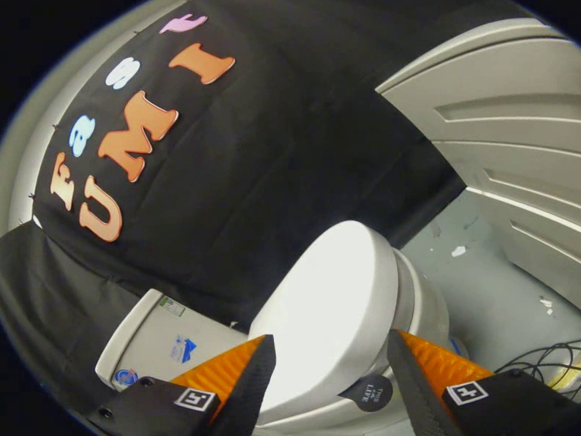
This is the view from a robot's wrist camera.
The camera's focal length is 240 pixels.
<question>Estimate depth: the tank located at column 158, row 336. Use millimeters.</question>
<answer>431 mm.</answer>
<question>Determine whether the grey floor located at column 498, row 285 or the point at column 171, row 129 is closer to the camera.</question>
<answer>The grey floor located at column 498, row 285.</answer>
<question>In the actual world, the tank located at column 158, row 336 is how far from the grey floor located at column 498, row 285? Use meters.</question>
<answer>0.825 m.</answer>
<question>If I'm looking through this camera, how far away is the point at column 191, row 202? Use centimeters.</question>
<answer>102.1 cm.</answer>
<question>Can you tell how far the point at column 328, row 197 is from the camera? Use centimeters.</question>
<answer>100.8 cm.</answer>
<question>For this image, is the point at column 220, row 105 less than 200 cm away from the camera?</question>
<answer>Yep.</answer>
